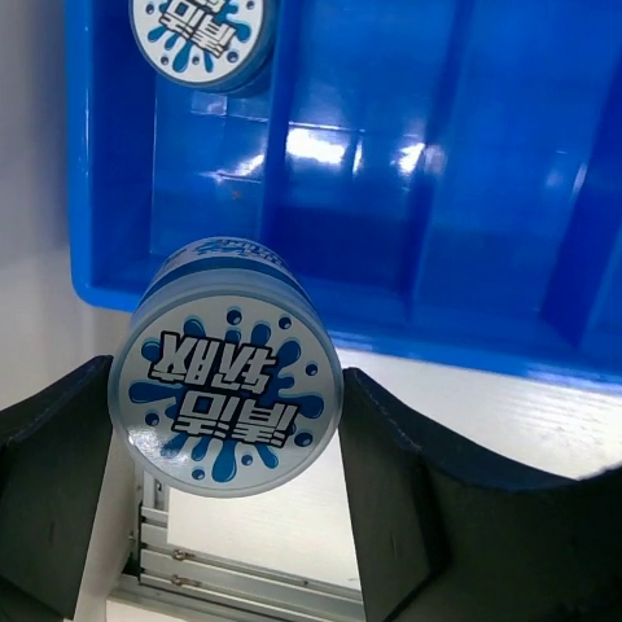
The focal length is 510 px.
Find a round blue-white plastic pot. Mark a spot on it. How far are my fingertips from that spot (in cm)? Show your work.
Where the fingertips would meet: pixel (226, 372), depth: about 14.9 cm
Round blue-white plastic pot: pixel (226, 376), depth: about 12.7 cm
Ahead = object depth - fingertip depth = 12.7 - 14.9 = -2.2 cm
Right of the fingertips: about 0.1 cm
Down from the fingertips: about -0.1 cm
Distance = sqrt(ahead^2 + right^2 + down^2) = sqrt((-2.2)^2 + 0.1^2 + (-0.1)^2) = 2.2 cm
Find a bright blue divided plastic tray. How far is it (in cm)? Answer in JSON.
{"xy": [447, 161], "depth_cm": 28.1}
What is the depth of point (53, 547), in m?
0.100
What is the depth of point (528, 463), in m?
0.334
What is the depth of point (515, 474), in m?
0.068
